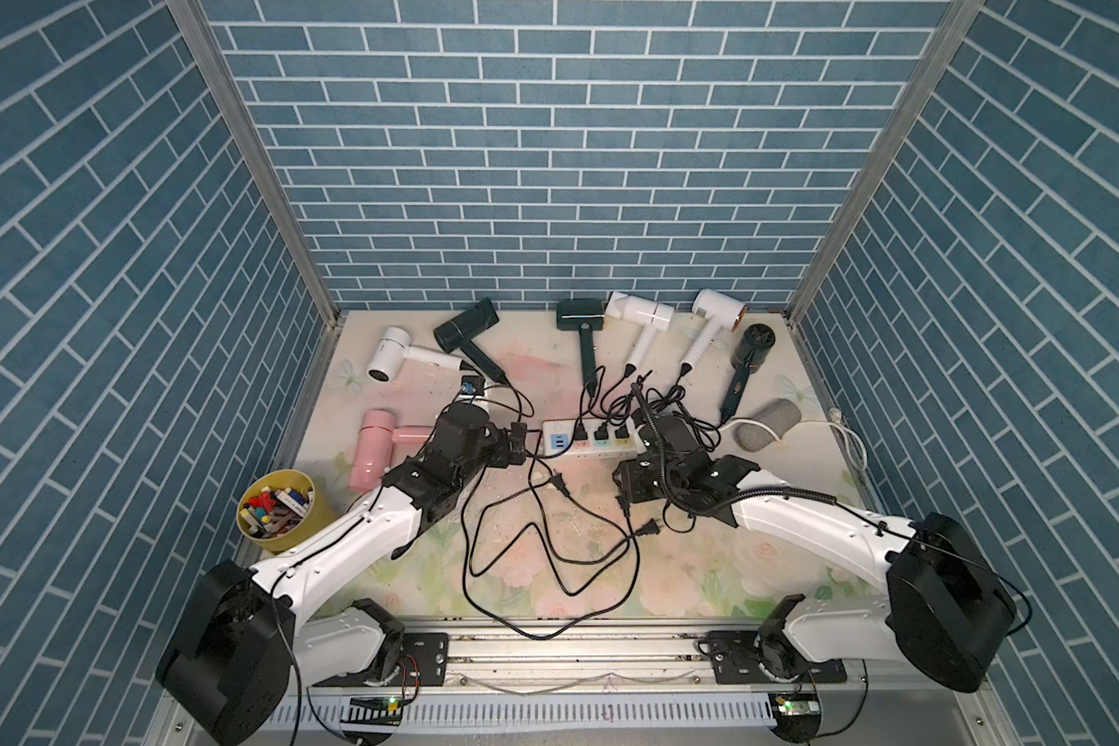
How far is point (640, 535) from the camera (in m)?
0.875
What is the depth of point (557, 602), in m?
0.811
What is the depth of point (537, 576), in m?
0.835
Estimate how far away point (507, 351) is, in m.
1.153
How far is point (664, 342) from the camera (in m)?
1.170
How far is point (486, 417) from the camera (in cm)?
66.2
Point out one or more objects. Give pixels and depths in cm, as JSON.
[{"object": "dark teal round hair dryer", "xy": [750, 355], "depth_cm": 107.3}, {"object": "white boxy hair dryer", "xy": [640, 346], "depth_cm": 112.9}]
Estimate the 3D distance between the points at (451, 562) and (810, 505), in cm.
58.8
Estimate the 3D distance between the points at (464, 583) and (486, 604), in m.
0.050
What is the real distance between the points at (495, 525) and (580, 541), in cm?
15.7
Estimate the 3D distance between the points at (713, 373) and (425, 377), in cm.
65.9
